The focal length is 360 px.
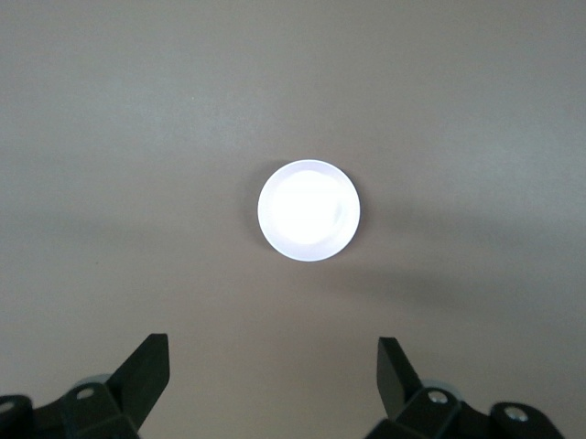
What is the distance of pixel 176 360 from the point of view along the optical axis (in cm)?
50.2

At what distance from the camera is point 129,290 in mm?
487

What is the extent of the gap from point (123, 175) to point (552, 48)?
1.803 feet

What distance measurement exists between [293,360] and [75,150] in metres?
0.405

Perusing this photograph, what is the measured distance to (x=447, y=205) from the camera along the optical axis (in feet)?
1.481

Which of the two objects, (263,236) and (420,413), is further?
(263,236)

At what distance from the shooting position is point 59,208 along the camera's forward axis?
18.58 inches

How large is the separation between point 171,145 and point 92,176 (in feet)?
0.380

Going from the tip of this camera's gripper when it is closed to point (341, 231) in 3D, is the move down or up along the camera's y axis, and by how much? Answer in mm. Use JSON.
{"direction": "up", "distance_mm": 52}

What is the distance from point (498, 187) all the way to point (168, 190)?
423 millimetres

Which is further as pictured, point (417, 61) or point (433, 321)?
point (433, 321)

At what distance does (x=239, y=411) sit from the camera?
51.1cm

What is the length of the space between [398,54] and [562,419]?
539 mm

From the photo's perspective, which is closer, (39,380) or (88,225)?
(88,225)

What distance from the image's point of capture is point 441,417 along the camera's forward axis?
0.098 meters

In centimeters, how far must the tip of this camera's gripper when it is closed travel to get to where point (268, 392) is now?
38.5

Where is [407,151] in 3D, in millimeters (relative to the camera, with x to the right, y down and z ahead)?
(140, -90, 443)

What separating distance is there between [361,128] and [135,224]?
321 mm

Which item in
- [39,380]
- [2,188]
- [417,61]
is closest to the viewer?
[417,61]

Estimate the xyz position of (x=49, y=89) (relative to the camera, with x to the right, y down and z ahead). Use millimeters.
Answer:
(-313, -171, 447)

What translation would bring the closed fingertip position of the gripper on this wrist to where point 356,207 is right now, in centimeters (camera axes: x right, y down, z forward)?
(8.3, -8.2, 26.3)

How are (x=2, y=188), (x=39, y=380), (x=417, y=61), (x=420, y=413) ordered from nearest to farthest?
(x=420, y=413) < (x=417, y=61) < (x=2, y=188) < (x=39, y=380)

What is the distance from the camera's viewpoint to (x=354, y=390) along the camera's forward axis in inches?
19.61

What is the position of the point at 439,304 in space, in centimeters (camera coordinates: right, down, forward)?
(19.1, 10.8, 47.3)

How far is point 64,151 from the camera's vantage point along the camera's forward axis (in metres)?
0.459

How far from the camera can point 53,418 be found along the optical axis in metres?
0.102

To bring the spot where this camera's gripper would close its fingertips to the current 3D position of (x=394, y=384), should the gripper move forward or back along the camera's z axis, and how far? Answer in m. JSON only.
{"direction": "back", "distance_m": 0.040}
